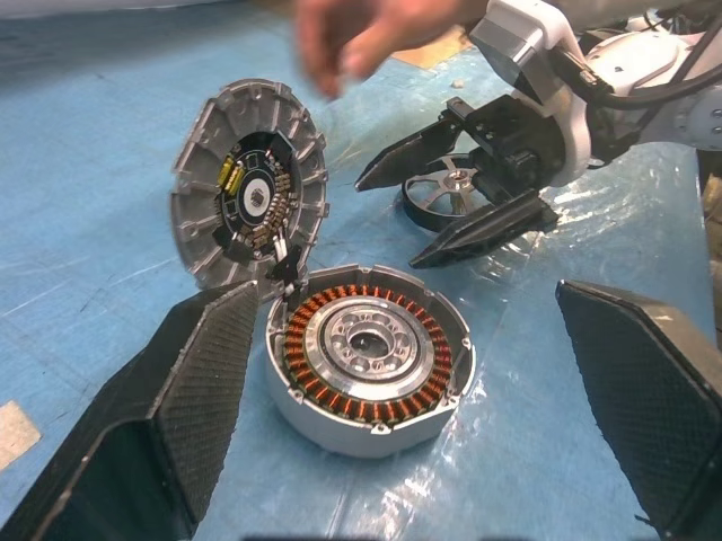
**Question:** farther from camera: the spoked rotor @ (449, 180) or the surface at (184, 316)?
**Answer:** spoked rotor @ (449, 180)

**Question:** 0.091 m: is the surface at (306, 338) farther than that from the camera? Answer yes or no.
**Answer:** yes

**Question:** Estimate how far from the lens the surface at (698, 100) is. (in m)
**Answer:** 0.250

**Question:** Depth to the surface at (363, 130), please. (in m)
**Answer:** 0.431

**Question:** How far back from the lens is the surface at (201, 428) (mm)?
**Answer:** 72

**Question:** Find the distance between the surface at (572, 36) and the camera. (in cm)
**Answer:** 19.8

